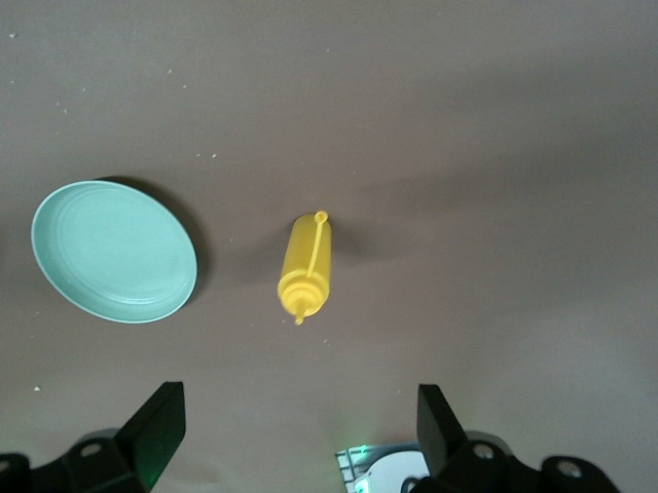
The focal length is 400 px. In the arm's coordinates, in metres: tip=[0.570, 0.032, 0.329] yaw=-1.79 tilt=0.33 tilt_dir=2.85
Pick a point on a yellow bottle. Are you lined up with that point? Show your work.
Yellow bottle: pixel (302, 290)
Where the gripper would land: (325, 178)
Gap right in the image ≈ -0.018 m
Gap up in the image ≈ -0.059 m
Image right, in the arm's axes = (cos(yaw), sin(yaw)) = (cos(-1.79), sin(-1.79)) = (-0.217, -0.976)
Image up, in the arm's axes = (-sin(yaw), cos(yaw)) = (0.976, -0.217)
Move = gap right × image right + gap up × image up = -0.018 × (-0.217, -0.976) + (-0.059) × (0.976, -0.217) = (-0.054, 0.030) m
New position = tip + move = (0.570, 0.032) + (-0.054, 0.030) = (0.516, 0.062) m
Distance to move = √((-0.054)² + 0.030²) = 0.062 m
Lined up (within 0.02 m)? 0.062 ≥ 0.02, so no
